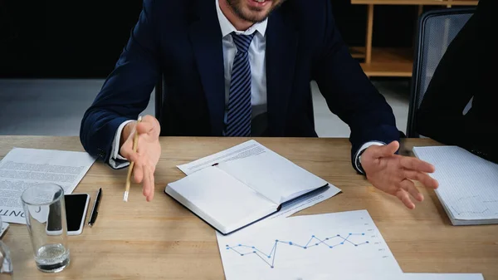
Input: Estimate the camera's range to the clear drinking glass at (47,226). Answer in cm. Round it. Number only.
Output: 128
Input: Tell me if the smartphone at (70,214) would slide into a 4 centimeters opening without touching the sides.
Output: No
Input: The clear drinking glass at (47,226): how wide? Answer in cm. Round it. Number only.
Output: 6
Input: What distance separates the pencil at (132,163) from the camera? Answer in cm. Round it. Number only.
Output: 143
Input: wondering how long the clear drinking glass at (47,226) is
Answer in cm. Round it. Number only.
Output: 13
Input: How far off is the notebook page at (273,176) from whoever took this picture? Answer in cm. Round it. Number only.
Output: 151
